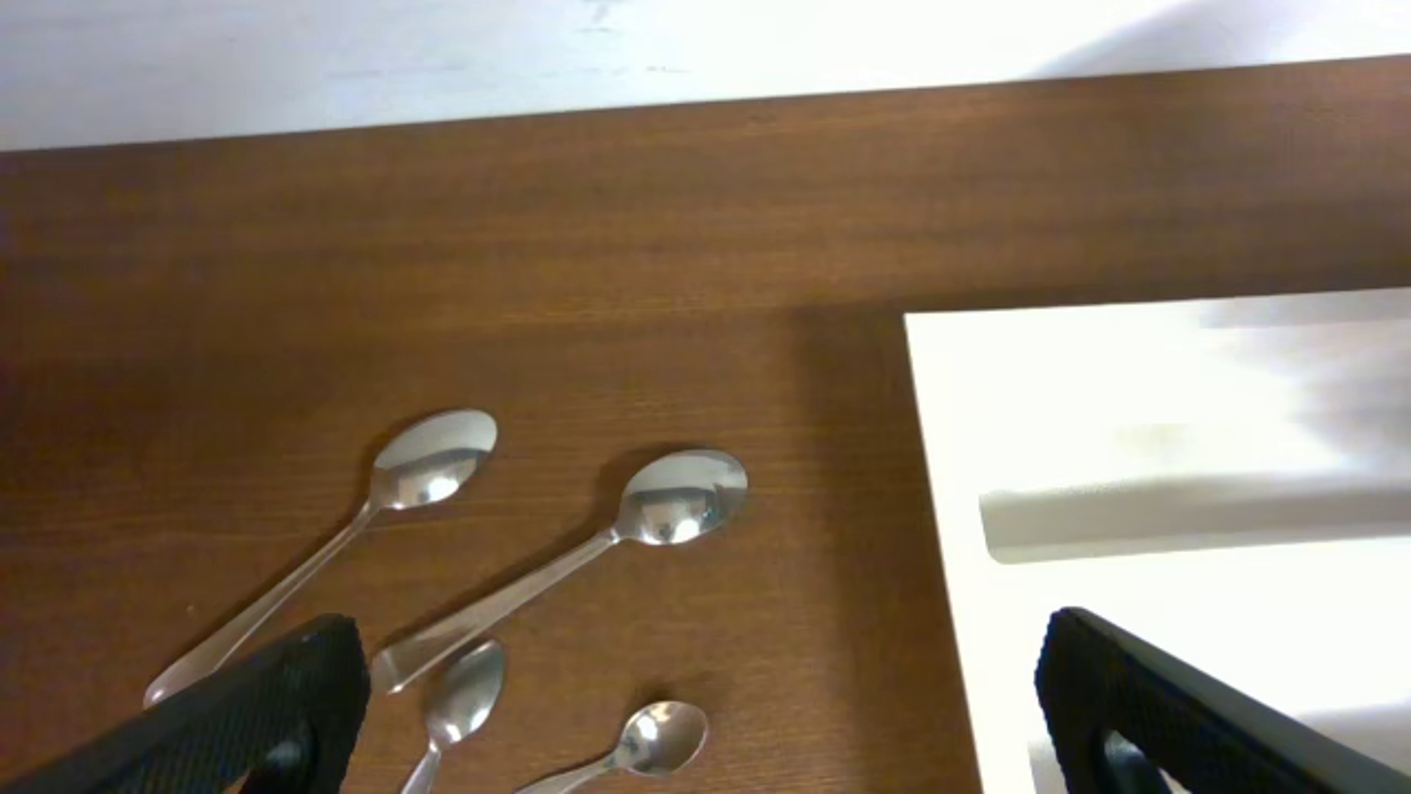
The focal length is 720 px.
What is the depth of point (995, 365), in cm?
32.6
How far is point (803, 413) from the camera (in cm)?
36.0
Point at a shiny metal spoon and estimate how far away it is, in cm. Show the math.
Position in the image: (472, 682)
Edges: (426, 704), (474, 731)
Size in the image = sqrt((474 - 426)**2 + (731 - 704)**2) = 55 px
True size ~ 2.4 cm
Distance from the camera = focal length * true size / size in the image = 720 * 2.4 / 55 = 31.4 cm
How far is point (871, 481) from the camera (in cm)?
34.5
